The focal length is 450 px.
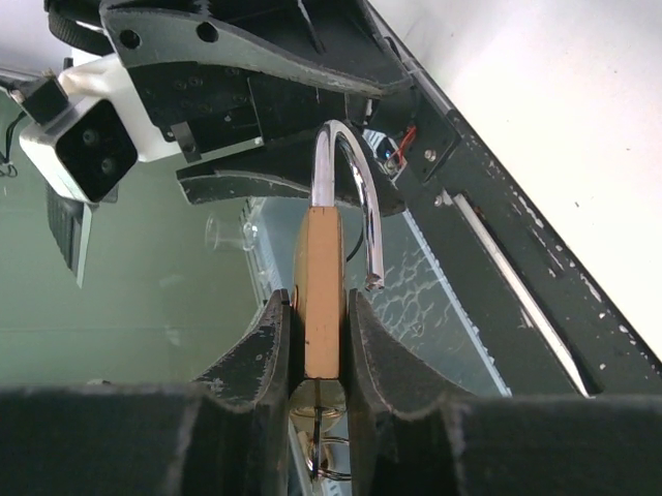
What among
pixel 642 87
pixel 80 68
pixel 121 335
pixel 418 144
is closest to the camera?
pixel 80 68

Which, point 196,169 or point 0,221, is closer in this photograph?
point 196,169

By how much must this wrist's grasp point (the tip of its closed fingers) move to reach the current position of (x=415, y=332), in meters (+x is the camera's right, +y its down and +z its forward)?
(0.101, 0.082, 0.373)

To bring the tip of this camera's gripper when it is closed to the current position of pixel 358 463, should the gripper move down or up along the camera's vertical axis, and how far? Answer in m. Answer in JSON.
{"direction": "down", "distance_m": 0.022}

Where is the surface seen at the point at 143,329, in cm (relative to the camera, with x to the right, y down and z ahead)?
(-48.0, 20.7, 113.3)

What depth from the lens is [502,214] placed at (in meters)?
0.432

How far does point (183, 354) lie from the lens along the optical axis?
1192 millimetres

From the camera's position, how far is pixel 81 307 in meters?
1.061

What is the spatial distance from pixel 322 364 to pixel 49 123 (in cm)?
18.0

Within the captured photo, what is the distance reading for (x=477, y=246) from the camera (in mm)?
452

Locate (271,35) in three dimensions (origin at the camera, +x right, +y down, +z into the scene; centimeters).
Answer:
(-2.3, -8.3, 17.3)

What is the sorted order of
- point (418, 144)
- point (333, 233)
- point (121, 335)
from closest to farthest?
point (333, 233), point (418, 144), point (121, 335)

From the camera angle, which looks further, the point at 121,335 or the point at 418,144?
the point at 121,335

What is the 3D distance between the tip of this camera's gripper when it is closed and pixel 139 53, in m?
0.127

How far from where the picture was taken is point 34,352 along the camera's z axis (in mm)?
1050

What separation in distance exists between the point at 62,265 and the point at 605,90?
1091 mm

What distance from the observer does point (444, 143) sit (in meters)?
0.498

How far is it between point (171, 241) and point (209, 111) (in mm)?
857

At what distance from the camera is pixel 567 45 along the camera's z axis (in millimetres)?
386

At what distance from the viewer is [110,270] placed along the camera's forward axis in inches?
40.56

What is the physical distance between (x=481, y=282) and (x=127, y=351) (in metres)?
0.987

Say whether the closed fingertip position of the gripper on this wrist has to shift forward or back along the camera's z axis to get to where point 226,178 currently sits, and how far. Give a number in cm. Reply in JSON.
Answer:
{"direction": "forward", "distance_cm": 8.5}

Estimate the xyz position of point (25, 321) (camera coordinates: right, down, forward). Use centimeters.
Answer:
(-71.7, 17.3, 103.1)

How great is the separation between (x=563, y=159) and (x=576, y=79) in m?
0.068

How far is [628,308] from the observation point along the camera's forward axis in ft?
1.084

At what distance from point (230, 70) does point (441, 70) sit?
1.238 feet

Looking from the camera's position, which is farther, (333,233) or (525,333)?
(525,333)
